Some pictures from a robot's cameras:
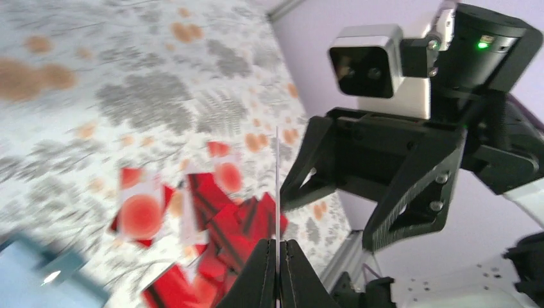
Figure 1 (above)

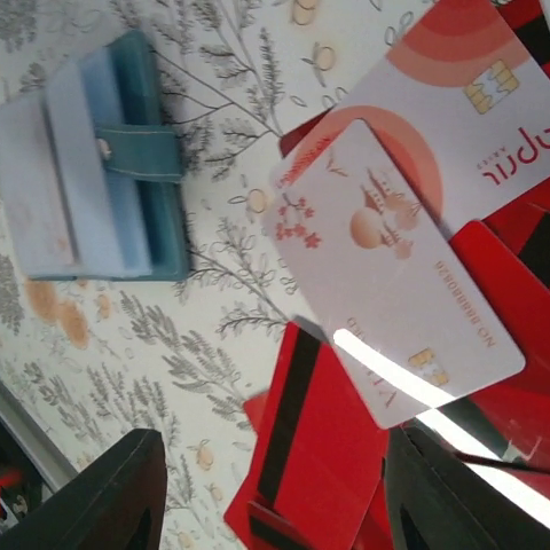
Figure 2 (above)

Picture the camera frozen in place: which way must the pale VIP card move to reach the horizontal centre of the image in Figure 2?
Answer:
left
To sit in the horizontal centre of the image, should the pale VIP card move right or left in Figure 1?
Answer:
right
